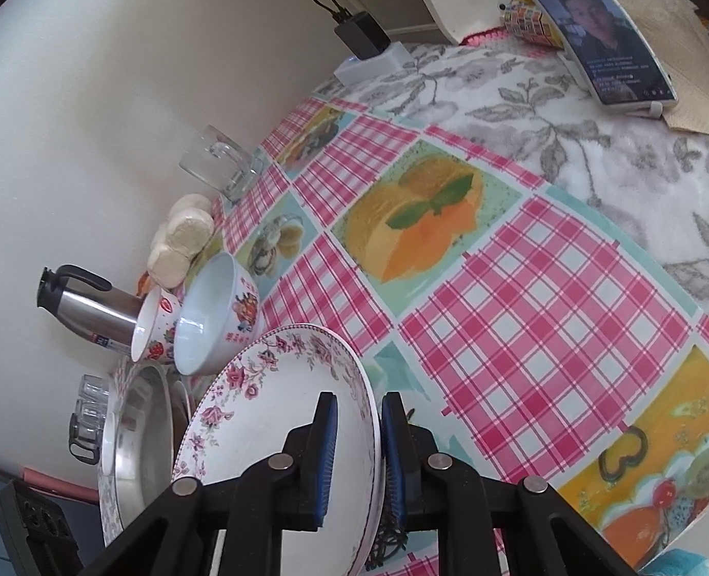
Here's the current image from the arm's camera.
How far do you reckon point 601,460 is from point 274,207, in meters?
Approximately 0.379 meters.
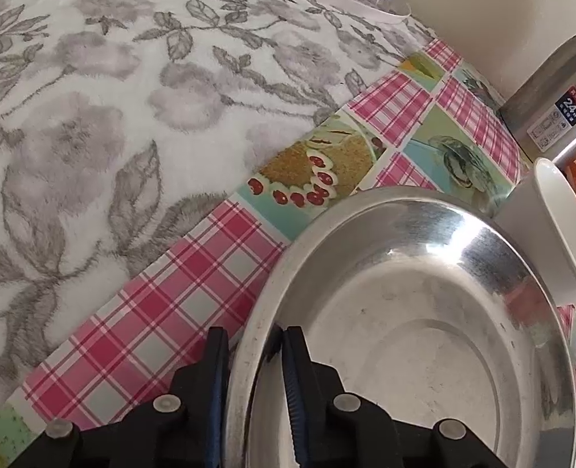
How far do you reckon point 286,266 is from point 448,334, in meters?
Approximately 0.113 meters.
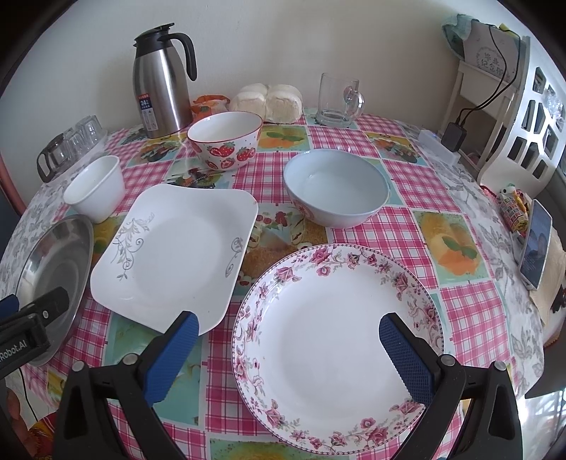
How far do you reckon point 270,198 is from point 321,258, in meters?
Approximately 0.115 meters.
